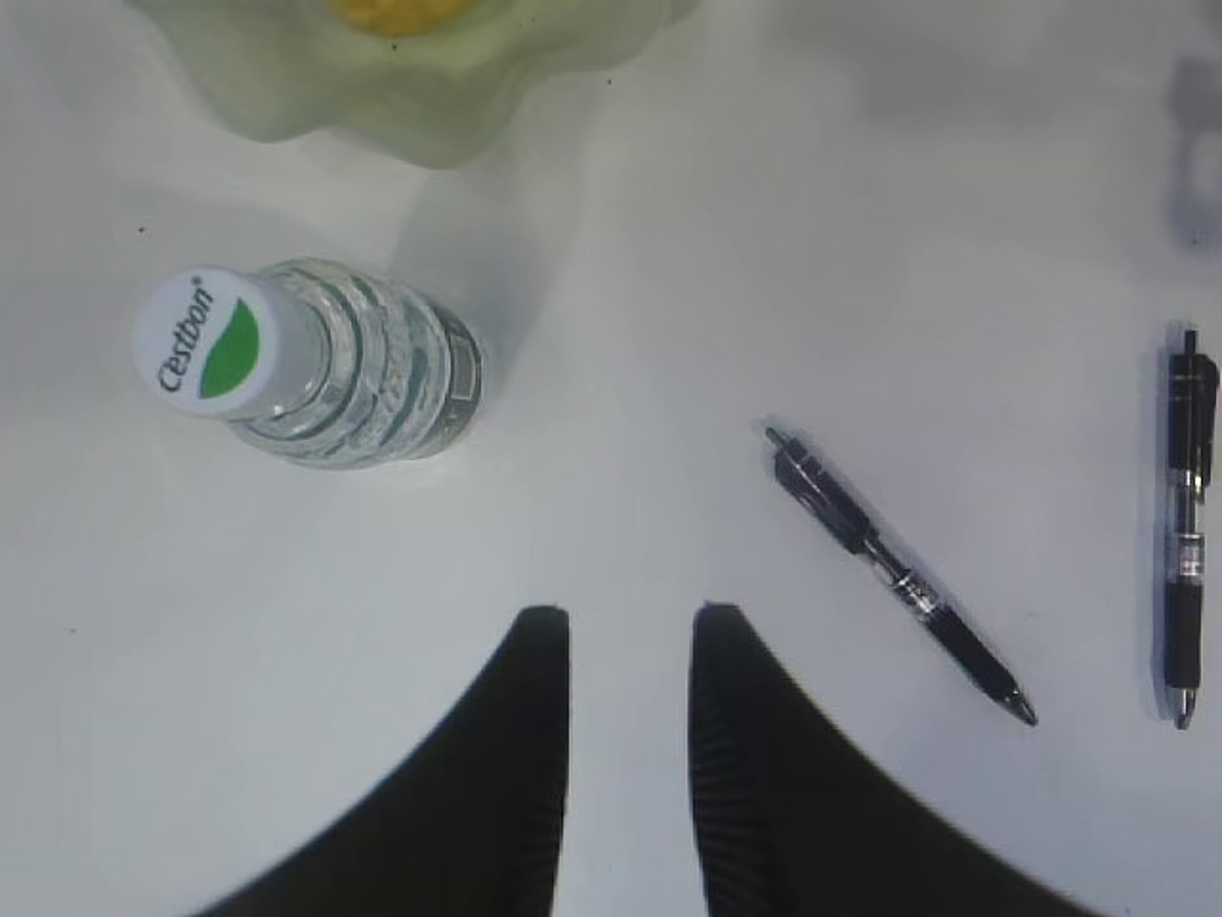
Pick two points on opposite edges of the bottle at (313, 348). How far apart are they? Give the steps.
Physical span ≈ 5.2 cm
Edges: (276, 454), (344, 265)
Span in the image = √((344 − 276)² + (454 − 265)²) = 201 px
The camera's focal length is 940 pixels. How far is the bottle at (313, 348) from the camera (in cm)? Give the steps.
Distance from the camera = focal length × physical span ÷ span in the image = 940 × 5.2 ÷ 201 = 24.3 cm
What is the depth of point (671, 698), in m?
0.37
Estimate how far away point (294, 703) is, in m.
0.38
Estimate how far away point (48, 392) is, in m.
0.38
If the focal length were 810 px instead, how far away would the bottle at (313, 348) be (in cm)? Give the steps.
Distance from the camera = focal length × physical span ÷ span in the image = 810 × 5.2 ÷ 201 = 21.0 cm
